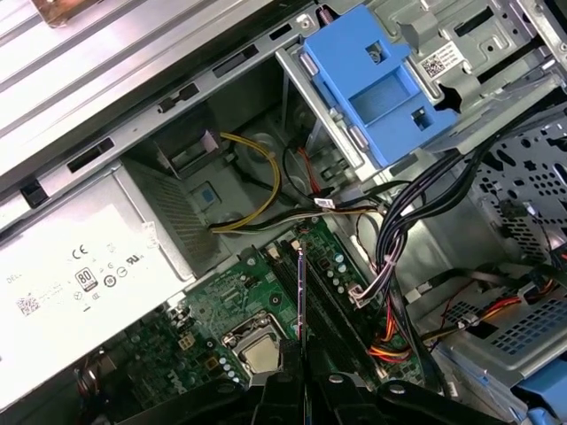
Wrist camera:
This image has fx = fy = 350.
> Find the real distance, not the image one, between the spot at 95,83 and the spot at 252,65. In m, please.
It comes to 0.080 meters.
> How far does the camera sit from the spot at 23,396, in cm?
That's 19.3 centimeters.
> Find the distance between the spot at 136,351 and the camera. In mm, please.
About 330 millimeters from the camera.
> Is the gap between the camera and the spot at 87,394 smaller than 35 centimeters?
Yes.
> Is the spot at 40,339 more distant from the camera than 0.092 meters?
Yes.
